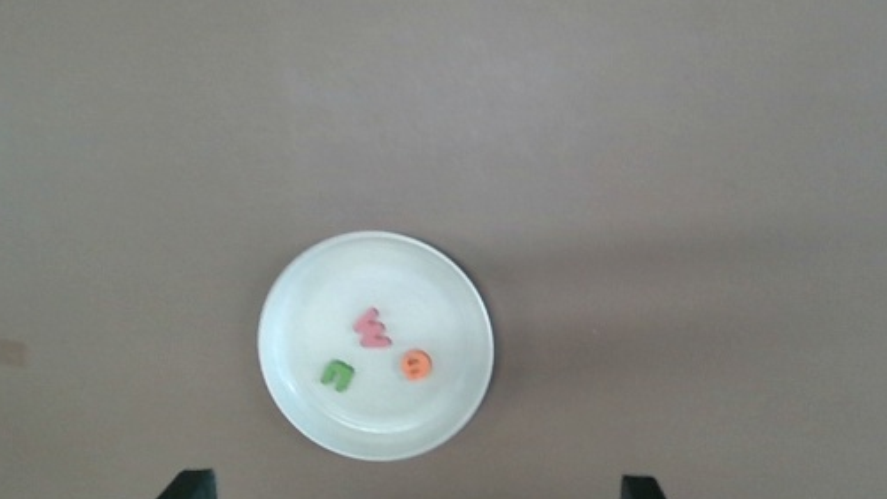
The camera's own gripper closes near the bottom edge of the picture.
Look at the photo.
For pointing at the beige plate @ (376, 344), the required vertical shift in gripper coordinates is down.
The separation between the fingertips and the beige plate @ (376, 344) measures 439mm.
